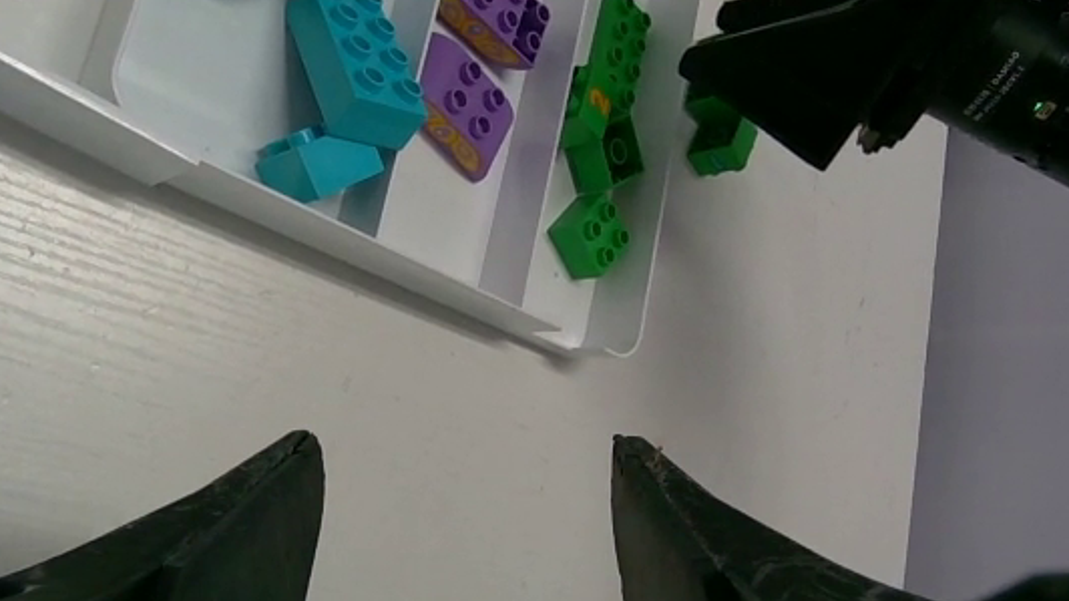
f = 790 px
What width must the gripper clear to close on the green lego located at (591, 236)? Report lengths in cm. Around 3.6 cm across.
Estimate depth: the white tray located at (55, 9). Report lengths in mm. The depth is 246 mm.
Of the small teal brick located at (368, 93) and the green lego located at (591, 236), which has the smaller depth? It's the small teal brick.
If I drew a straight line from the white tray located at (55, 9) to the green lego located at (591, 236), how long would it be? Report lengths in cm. Looks like 24.0 cm.
